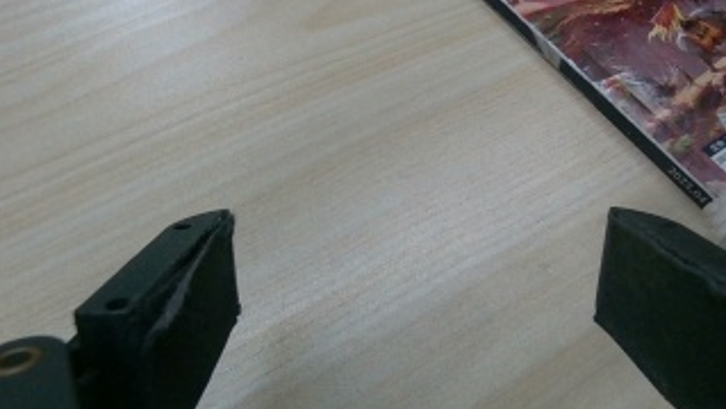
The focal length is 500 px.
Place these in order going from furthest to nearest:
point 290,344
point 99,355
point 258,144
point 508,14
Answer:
1. point 508,14
2. point 258,144
3. point 290,344
4. point 99,355

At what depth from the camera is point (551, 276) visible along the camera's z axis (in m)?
0.13

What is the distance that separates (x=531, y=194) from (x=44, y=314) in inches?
5.37

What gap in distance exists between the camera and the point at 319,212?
142mm

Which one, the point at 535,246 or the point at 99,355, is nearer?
the point at 99,355

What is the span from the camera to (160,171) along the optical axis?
0.490 feet

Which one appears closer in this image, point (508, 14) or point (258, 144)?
point (258, 144)

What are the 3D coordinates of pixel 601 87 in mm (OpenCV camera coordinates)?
(76, -37, 154)

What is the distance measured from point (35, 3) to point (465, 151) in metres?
0.17

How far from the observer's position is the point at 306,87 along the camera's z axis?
6.45 inches

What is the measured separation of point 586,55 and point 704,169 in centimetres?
5.1

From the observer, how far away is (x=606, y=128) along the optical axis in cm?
15.5

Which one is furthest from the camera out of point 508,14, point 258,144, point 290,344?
point 508,14

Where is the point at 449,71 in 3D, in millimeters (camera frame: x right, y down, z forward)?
(29, -45, 166)

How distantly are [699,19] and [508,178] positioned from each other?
9.7cm

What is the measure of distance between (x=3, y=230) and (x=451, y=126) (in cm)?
13.4

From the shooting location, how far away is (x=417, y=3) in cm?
18.2

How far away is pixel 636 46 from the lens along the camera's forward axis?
0.16m

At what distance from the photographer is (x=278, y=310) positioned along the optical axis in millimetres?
130

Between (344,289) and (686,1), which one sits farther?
(686,1)

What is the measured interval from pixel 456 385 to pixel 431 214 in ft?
0.15

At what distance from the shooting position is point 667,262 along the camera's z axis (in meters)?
0.07

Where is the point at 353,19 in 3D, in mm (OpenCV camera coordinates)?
(-3, -67, 178)
